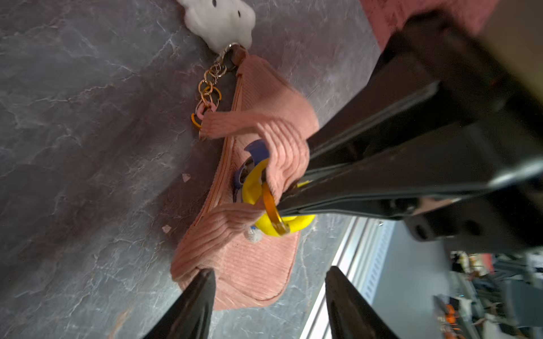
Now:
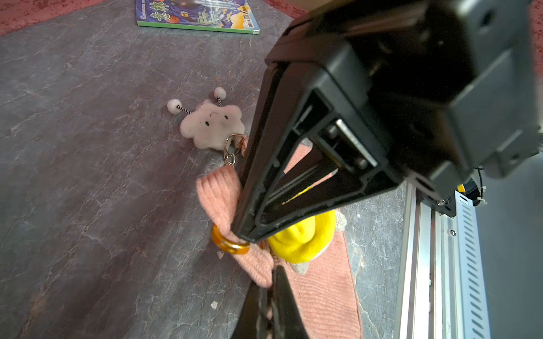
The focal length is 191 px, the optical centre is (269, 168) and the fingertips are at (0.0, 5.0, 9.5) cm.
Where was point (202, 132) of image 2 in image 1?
[204, 8]
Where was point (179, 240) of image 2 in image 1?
[136, 142]
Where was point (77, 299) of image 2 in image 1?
out of view
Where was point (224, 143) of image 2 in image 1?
[223, 47]
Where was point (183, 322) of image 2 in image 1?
[122, 238]
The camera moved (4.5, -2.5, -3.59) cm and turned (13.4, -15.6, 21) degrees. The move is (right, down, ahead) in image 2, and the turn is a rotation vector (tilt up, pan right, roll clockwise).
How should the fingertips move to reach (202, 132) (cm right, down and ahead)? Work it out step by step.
Same point in image 1: (204, 8)
Lens distortion: small, but non-square pixels can throw off triangulation
Depth ≈ 28.8 cm
Right of the camera ≈ -10.0 cm
Down from the camera ≈ -5.1 cm
Offset = (right, down, depth) - fingertips = (-10.0, -5.1, 28.8) - (0.0, 5.0, 9.5) = (-10.0, -10.1, 19.3) cm
Between the fingers? no
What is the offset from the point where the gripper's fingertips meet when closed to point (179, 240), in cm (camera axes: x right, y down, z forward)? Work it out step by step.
Same point in image 1: (136, 142)
Lens distortion: small
With the camera's turn undone = (136, 142) rotated by (-13.4, 15.6, -21) degrees = (207, 222)
Parallax in x = 207 - 179 = 28 px
Pixels from centre = 207 - 269 = -62 px
Depth = (focal length * move right - pixels from centre * move ahead) / parallax = (191 * 4.5 - (-62) * (-3.59)) / 28 = (859.5 - 222.58) / 28 = 636.92 / 28 = 22.7 cm
Right of the camera ≈ -10.7 cm
Down from the camera ≈ 8.1 cm
Offset = (right, down, depth) - fingertips = (-10.7, 8.1, 22.7) - (0.0, 5.0, 9.5) = (-10.7, 3.1, 13.2) cm
Between the fingers? no
